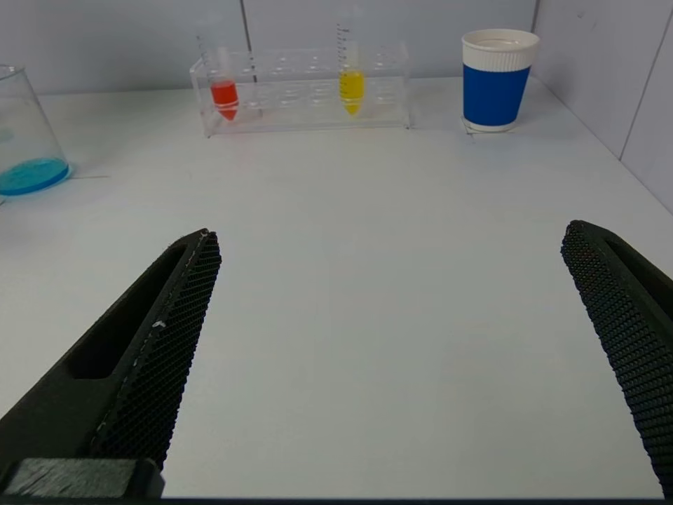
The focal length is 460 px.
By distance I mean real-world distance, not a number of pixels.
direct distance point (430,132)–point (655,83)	21.2 centimetres.
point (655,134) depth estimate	37.5 centimetres.
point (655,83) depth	37.2 centimetres.
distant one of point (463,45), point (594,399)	Point (463,45).
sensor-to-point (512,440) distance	21.9 centimetres.
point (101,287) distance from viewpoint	33.5 centimetres.
